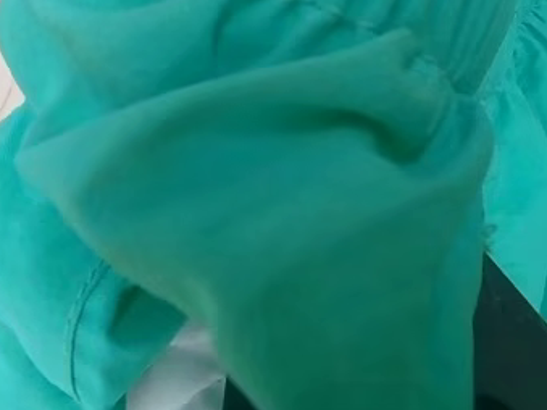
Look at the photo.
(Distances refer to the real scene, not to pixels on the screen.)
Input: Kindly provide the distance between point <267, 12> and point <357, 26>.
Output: 0.4 inches.
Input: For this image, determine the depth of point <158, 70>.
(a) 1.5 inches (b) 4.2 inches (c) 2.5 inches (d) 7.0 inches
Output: (c) 2.5 inches
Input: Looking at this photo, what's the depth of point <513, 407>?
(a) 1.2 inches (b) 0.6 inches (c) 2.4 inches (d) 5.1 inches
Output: (c) 2.4 inches
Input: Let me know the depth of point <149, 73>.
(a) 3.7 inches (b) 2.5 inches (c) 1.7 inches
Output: (b) 2.5 inches
